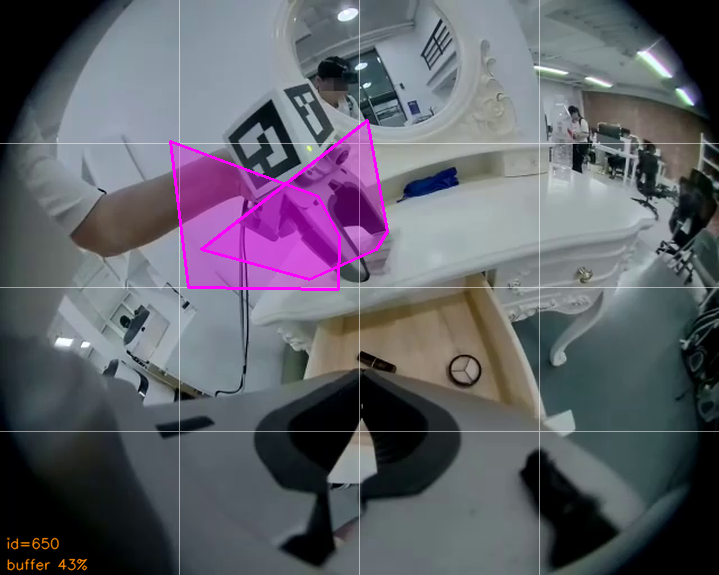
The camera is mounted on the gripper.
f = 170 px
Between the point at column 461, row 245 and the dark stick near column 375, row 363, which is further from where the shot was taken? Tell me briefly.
I think the dark stick near column 375, row 363.
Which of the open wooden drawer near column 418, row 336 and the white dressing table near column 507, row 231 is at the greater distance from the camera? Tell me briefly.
The open wooden drawer lies farther out.
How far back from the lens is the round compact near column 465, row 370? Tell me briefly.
Looks like 219 mm.
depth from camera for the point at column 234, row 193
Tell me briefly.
Roughly 159 mm.
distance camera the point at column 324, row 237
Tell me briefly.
The depth is 145 mm.
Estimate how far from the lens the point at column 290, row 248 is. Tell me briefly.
Looks like 713 mm.
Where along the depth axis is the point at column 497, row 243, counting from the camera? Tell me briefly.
It's about 203 mm away.
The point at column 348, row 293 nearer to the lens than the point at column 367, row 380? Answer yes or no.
No.
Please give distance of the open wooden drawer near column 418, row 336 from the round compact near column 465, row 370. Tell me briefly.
About 107 mm apart.
